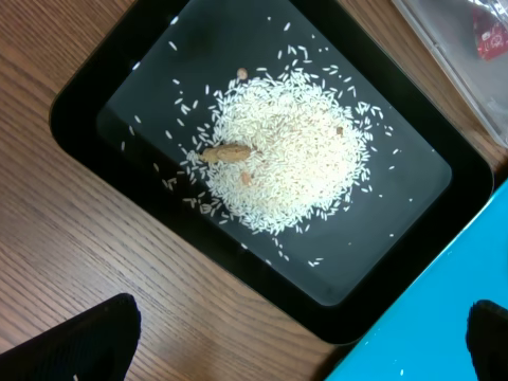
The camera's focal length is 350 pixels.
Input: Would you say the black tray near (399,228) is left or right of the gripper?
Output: right
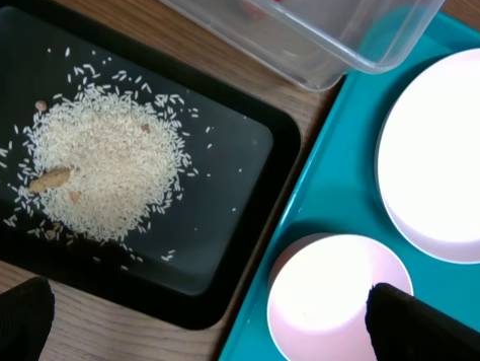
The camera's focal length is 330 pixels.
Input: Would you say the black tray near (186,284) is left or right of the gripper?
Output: left
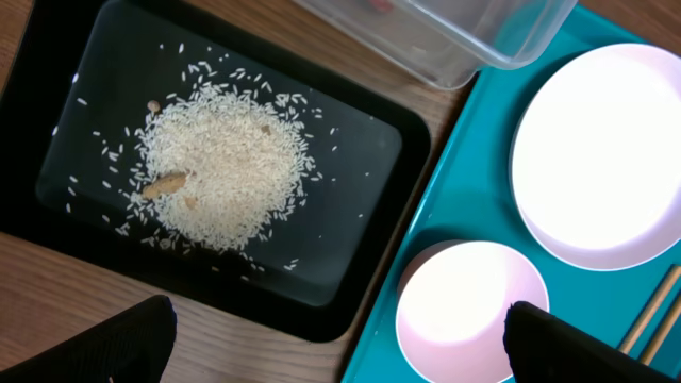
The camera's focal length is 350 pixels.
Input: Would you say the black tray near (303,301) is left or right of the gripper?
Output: left
